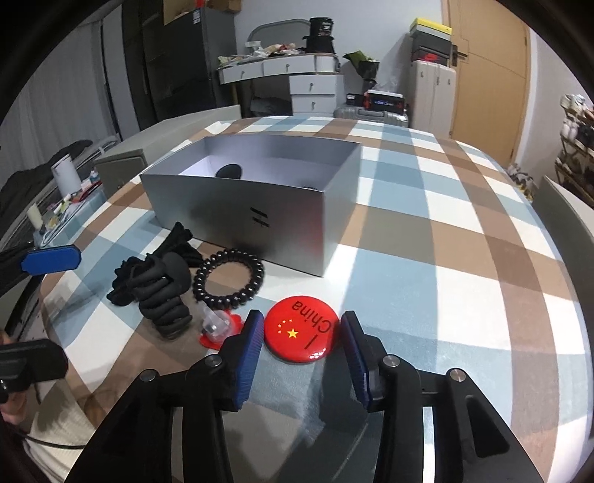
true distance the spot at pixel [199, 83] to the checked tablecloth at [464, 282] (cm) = 221
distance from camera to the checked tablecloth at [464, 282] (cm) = 14
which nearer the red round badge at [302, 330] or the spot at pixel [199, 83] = red round badge at [302, 330]
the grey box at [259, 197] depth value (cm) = 13
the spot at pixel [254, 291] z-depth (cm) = 14
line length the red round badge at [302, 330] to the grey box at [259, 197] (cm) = 8
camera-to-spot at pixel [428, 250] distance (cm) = 17
